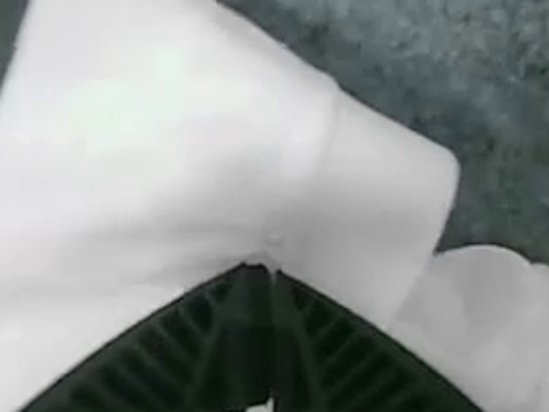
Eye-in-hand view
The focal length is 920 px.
**What's the distance from my viewpoint to the white cloth at (x=172, y=127)?
Options: 12.9 centimetres | 6.6 centimetres | 3.3 centimetres | 1.7 centimetres**
12.9 centimetres

**Along the viewing direction, how far away is the surface at (x=58, y=7)?
Options: 6.5 centimetres | 12.7 centimetres**
12.7 centimetres

**The surface at (x=507, y=145) is less than 8 centimetres from camera, true?
Options: Yes | No**
No

